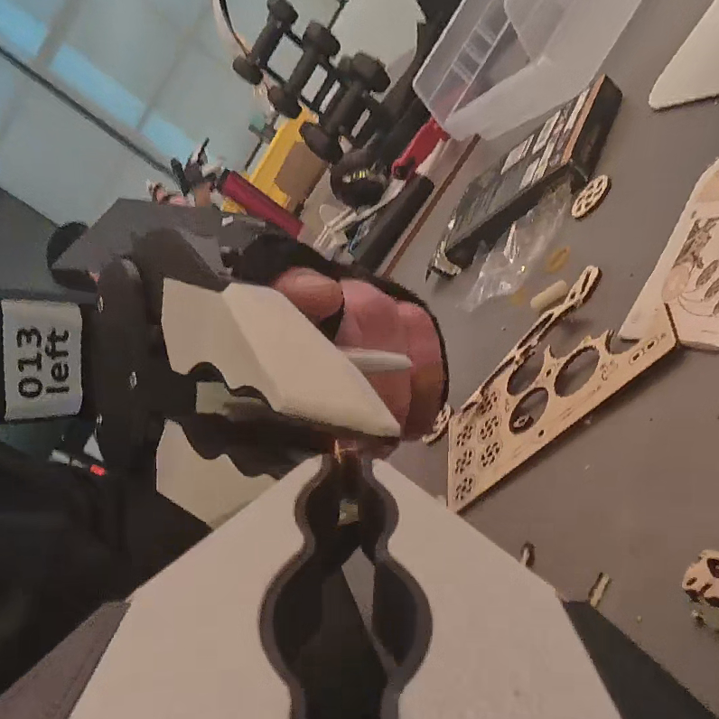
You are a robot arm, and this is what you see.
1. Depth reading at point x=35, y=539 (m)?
0.371 m
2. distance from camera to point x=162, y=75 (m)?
5.291 m
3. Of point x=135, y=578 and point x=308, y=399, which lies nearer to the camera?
Point x=308, y=399
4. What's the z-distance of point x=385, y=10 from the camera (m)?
5.377 m
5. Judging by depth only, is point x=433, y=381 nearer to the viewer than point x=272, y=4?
Yes
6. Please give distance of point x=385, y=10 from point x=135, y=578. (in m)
5.477 m
